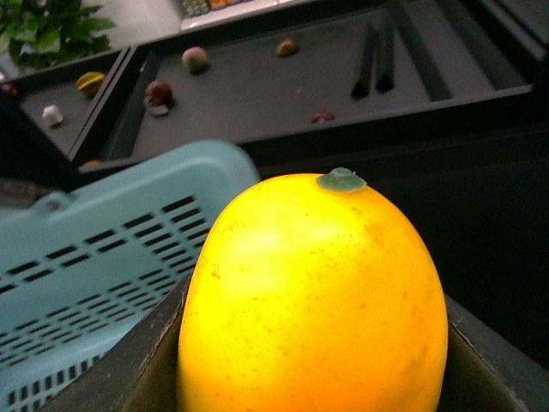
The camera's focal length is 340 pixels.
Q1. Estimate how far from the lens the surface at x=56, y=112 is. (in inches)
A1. 46.6 inches

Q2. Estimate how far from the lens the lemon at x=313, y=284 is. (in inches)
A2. 2.4 inches

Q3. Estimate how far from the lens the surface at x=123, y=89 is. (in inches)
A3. 45.4 inches

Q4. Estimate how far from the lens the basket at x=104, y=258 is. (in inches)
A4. 10.5 inches

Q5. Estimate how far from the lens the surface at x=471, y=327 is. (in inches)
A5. 2.8 inches

